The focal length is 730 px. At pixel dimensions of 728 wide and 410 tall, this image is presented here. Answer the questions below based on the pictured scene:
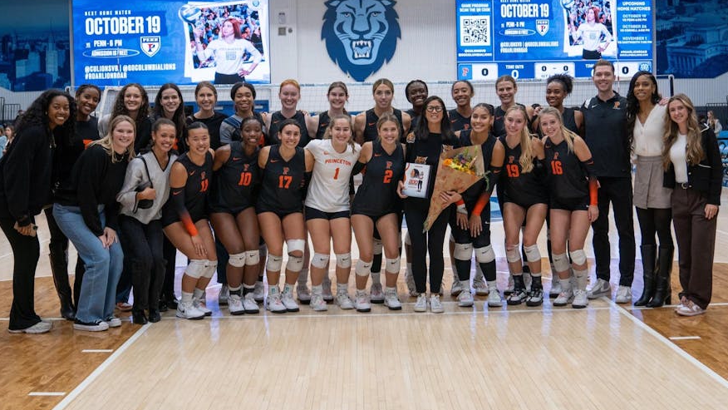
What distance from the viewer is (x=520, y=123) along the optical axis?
215 inches

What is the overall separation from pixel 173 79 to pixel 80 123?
1220 centimetres

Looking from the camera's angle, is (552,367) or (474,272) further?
(474,272)

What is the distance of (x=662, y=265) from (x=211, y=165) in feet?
11.3

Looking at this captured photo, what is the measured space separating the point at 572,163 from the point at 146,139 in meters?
3.17

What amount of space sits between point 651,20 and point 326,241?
14721 mm

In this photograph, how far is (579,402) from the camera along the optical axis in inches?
144

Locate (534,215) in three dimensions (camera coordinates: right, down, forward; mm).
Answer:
(1298, 82, 5598)

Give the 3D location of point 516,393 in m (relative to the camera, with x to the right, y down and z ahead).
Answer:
(0.79, 0.98, 3.82)

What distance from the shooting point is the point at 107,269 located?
502 centimetres

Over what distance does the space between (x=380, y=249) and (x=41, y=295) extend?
2.92m

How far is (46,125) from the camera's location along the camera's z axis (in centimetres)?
489

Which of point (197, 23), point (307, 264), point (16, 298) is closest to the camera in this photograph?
point (16, 298)

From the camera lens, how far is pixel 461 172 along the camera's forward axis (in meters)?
5.34

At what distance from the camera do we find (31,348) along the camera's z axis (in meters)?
4.75

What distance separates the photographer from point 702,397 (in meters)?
3.72

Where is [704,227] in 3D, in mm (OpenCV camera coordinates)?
(2366, 156, 5130)

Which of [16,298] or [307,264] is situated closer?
[16,298]

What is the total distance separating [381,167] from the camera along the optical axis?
18.1 ft

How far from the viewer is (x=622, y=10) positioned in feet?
57.2

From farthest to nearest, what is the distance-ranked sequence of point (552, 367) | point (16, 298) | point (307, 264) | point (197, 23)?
point (197, 23)
point (307, 264)
point (16, 298)
point (552, 367)

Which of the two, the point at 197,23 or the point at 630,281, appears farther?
the point at 197,23

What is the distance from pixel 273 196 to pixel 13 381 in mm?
2173
